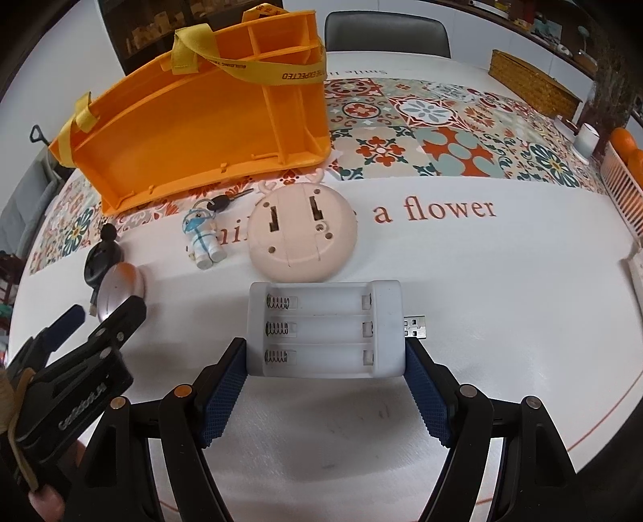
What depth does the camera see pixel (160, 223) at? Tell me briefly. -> The range from the camera to pixel (160, 223) is 208 mm.
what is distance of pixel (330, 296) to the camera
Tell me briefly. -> The range from the camera to pixel (330, 296) is 121 mm.
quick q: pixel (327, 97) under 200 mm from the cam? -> no
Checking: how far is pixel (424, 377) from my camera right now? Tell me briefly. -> The z-distance from the camera to pixel (424, 377) is 84 mm.
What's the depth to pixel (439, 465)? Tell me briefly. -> The z-distance from the camera to pixel (439, 465) is 104 mm.
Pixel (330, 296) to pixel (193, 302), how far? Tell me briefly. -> The actual distance between pixel (330, 296) and pixel (193, 302) is close to 110 mm.
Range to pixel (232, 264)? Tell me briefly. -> From where the picture was taken, pixel (232, 264) is about 177 mm away.
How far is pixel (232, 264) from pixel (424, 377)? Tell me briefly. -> The distance from pixel (232, 264) to pixel (424, 377) is 150 mm.
